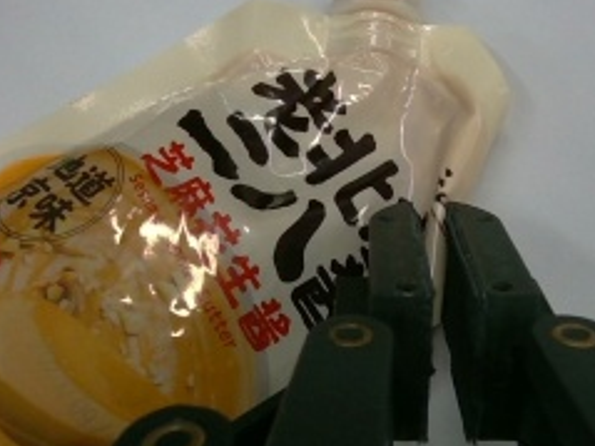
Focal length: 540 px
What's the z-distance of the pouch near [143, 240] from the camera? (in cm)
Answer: 10.5 centimeters
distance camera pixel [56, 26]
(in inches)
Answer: 5.9 inches
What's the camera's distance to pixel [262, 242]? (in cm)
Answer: 10.4 centimeters
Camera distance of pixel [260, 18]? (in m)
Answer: 0.111 meters
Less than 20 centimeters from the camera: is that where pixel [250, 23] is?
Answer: yes
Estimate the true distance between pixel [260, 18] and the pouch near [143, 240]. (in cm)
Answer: 4.9 centimeters
